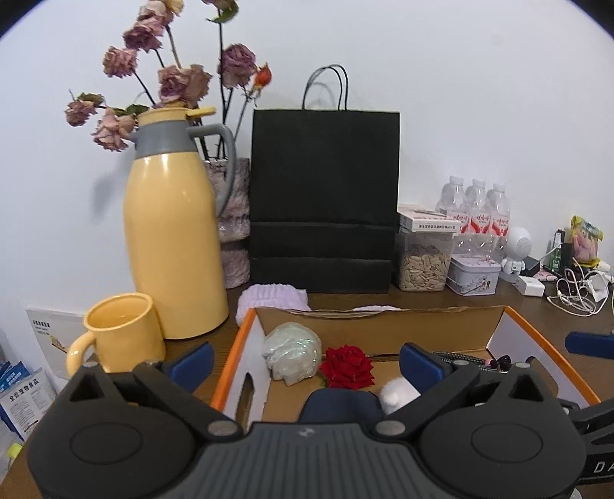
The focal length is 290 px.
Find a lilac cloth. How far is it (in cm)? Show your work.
Location: (273, 298)
Opposite edges: (237, 306), (306, 292)
Span in pixels = sqrt((306 - 237)**2 + (306 - 292)**2) = 70 px
Actual span ~ 9.9 cm
Depth = focal length * actual span / span in pixels = 290 * 9.9 / 70 = 41.0 cm
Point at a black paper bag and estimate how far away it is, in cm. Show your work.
Location: (324, 200)
Opposite edges: (249, 200), (397, 201)
Span in pixels = sqrt((397 - 249)**2 + (201 - 200)**2) = 148 px
Actual span ~ 25.3 cm
Depth = focal length * actual span / span in pixels = 290 * 25.3 / 148 = 49.6 cm
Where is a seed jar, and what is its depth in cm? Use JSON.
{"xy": [424, 263], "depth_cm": 49.4}
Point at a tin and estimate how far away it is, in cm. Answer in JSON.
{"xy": [474, 276], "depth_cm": 48.5}
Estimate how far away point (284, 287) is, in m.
0.394
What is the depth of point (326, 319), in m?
0.316
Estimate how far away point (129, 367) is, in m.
0.271
